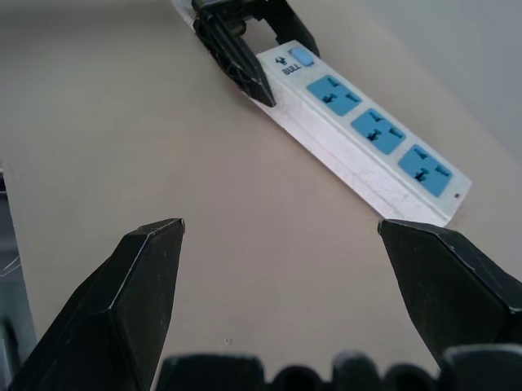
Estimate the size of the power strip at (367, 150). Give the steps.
Real size ≈ 18.2 cm
Edge pixels: (259, 61), (450, 218)
Size in the image = √((450 - 259)² + (218 - 61)²) = 247 px
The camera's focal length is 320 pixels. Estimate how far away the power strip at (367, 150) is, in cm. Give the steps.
Distance from the camera = focal length × real size / size in the image = 320 × 18.2 / 247 = 23.6 cm
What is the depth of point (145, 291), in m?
0.070
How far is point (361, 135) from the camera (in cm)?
24.3
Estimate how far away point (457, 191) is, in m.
0.245
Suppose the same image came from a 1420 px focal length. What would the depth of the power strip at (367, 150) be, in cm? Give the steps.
Distance from the camera = focal length × real size / size in the image = 1420 × 18.2 / 247 = 104.6 cm
